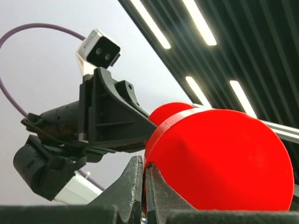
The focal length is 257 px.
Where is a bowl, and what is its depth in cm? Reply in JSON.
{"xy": [226, 163], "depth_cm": 16.6}
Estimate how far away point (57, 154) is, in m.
0.374
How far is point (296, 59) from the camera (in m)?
2.101
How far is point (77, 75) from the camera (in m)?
0.777
